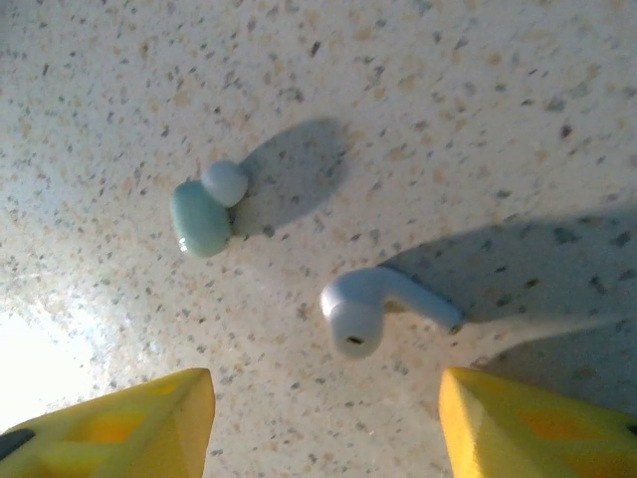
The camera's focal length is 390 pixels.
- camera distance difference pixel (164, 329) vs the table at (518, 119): 4.8 cm
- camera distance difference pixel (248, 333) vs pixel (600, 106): 4.1 cm
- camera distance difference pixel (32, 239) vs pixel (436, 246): 6.0 cm
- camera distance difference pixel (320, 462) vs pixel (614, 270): 3.4 cm
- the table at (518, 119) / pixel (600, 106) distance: 1.4 cm
